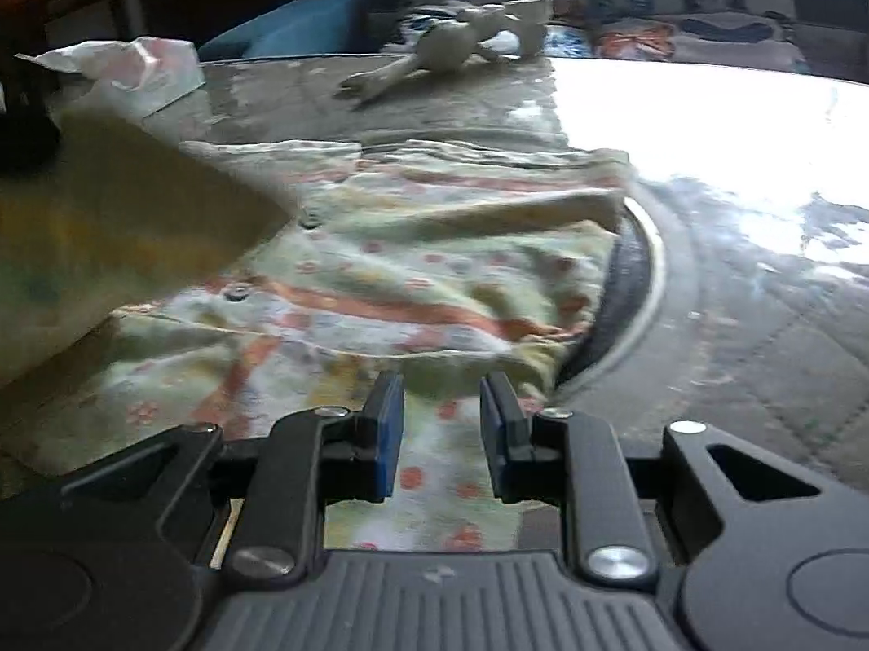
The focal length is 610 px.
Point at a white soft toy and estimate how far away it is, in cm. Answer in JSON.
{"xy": [446, 44], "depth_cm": 53.4}
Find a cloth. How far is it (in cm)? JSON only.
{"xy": [432, 261], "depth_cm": 30.0}
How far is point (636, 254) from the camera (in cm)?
28.7
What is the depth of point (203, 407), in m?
0.206
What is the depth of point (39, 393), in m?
0.210
